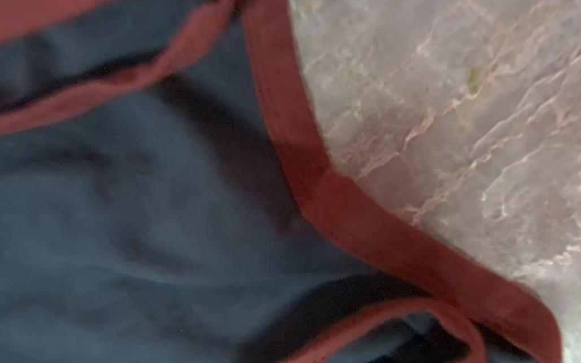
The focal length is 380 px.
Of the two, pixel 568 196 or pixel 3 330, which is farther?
pixel 3 330

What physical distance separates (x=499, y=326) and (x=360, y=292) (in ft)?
0.161

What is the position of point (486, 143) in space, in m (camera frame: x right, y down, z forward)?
(0.069, -0.012, 0.126)

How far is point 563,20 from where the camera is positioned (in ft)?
0.391

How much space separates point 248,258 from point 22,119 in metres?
0.093

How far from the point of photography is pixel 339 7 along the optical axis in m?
0.139

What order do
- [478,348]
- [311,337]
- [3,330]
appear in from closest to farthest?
[478,348]
[311,337]
[3,330]

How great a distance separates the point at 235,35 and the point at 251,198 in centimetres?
5.5

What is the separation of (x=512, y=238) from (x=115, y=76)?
0.150 m

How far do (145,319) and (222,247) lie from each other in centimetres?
4.1

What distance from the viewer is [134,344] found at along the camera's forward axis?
5.95 inches

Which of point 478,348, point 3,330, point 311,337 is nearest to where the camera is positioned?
point 478,348

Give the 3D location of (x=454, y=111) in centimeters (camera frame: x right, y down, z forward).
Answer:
(5.9, -2.3, 12.9)

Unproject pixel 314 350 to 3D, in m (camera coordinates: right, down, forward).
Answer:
(0.009, 0.057, 0.135)

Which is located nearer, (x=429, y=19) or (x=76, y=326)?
(x=429, y=19)

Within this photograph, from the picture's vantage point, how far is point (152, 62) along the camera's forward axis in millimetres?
142

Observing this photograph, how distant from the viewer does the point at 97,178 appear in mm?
149

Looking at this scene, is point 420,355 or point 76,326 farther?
point 76,326

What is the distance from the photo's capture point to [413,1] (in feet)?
0.433

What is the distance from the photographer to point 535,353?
4.59 inches

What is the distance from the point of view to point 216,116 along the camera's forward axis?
144mm

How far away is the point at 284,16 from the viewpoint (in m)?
0.140
